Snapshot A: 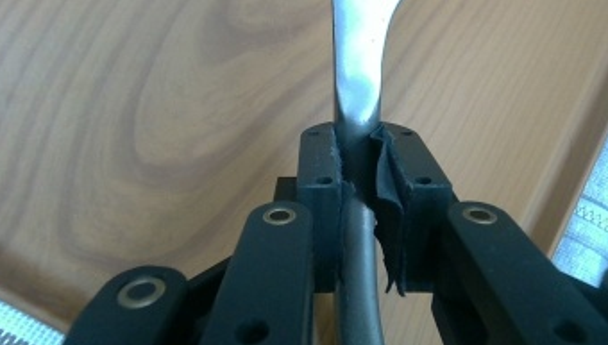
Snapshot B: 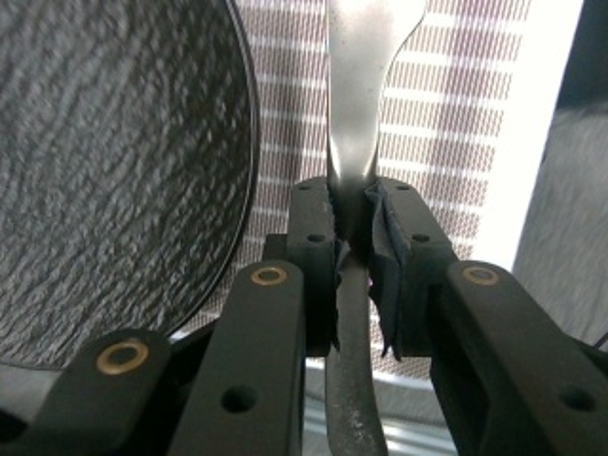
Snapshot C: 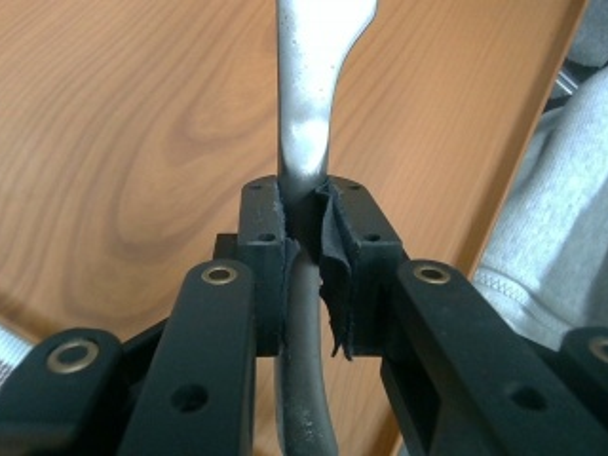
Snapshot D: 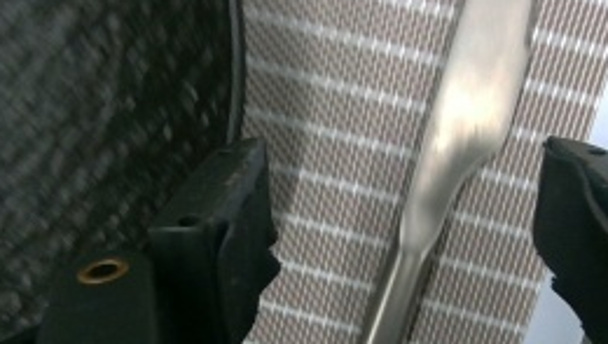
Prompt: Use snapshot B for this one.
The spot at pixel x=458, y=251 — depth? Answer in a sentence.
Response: The camera sees the spot at pixel x=458, y=251 at a depth of 16.6 centimetres.

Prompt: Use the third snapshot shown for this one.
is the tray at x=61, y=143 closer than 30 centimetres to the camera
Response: Yes.

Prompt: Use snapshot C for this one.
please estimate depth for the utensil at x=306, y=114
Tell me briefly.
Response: The utensil at x=306, y=114 is at a depth of 10.1 centimetres.

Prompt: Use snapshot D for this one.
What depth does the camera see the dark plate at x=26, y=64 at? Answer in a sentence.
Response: From the lens, the dark plate at x=26, y=64 is about 15.0 centimetres away.

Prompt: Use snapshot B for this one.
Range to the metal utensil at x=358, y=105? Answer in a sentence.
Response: Seen from the camera, the metal utensil at x=358, y=105 lies at a depth of 10.0 centimetres.

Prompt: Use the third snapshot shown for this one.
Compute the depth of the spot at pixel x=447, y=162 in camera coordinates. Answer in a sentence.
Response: The distance between the lens and the spot at pixel x=447, y=162 is 23.1 centimetres.

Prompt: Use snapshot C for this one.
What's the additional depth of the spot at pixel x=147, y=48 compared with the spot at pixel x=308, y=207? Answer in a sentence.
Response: Relative to the spot at pixel x=308, y=207, the spot at pixel x=147, y=48 is further back by 8.2 centimetres.

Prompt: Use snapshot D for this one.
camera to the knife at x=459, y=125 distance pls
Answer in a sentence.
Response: The distance between the camera and the knife at x=459, y=125 comes out to 13.4 centimetres.

